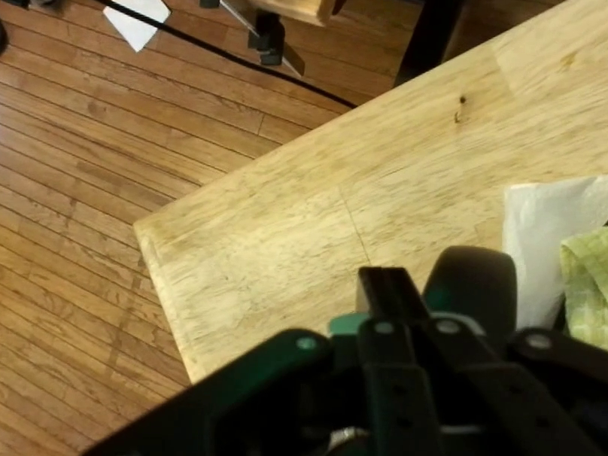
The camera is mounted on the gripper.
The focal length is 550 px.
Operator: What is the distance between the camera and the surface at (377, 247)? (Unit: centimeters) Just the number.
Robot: 38.5
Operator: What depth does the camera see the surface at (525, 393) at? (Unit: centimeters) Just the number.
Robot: 9.7
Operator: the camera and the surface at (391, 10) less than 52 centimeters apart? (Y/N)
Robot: N.
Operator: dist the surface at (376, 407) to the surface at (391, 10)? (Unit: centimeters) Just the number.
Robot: 132.3
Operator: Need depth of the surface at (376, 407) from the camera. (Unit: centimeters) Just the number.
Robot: 9.2
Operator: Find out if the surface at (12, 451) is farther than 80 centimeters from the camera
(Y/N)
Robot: Y.
